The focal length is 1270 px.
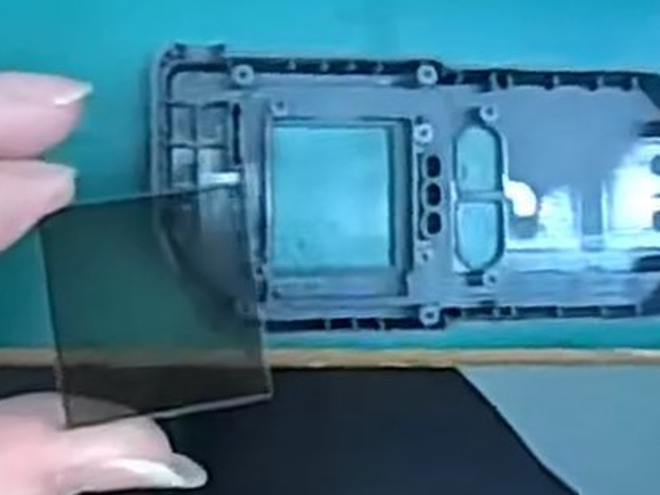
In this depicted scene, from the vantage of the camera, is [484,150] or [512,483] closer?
[484,150]

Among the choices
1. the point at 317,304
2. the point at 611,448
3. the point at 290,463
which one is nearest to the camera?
the point at 317,304

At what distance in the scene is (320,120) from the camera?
273 millimetres

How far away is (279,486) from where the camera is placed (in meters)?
0.48

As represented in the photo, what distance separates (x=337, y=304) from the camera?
0.27 metres

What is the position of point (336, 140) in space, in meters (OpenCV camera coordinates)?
(0.001, -0.023, 0.274)

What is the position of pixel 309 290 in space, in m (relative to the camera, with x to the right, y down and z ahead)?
(-0.004, 0.009, 0.268)

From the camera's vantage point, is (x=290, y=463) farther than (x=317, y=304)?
Yes

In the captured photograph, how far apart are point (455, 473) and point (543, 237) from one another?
0.775 feet

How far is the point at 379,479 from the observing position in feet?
1.62

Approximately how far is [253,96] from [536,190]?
0.218 ft

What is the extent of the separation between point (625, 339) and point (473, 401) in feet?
0.76

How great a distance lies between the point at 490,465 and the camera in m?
0.50

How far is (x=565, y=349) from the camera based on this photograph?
0.925 feet

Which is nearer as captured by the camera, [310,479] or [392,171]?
[392,171]

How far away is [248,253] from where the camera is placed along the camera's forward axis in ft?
0.87

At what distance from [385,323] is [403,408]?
0.788 feet

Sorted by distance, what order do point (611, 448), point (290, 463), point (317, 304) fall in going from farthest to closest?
point (611, 448) > point (290, 463) > point (317, 304)

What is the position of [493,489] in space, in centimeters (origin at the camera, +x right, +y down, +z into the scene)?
(6.4, 9.4, 50.1)

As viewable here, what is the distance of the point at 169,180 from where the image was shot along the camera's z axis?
0.26m

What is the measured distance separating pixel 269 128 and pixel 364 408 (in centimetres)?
24.6

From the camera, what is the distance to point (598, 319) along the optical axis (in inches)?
10.95

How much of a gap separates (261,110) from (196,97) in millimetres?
14
